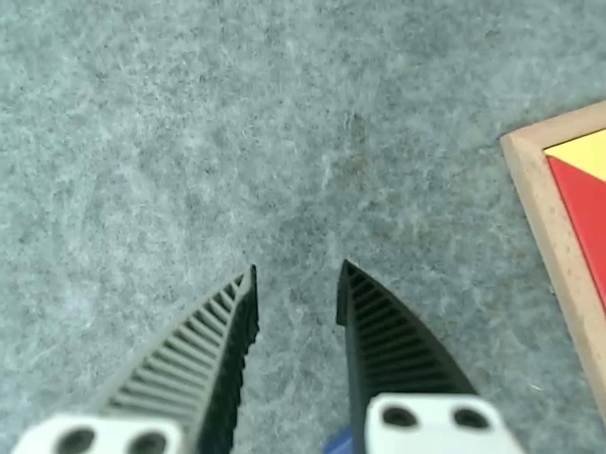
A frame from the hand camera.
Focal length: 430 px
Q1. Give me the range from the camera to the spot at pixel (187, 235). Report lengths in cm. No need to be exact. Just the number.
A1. 16

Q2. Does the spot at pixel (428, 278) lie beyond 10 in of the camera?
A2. No

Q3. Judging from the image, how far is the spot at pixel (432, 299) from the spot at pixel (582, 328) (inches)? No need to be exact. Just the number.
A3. 2

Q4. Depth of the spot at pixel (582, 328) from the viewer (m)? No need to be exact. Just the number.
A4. 0.15

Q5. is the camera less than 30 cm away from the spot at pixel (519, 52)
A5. Yes

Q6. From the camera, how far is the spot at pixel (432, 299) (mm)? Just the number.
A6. 155

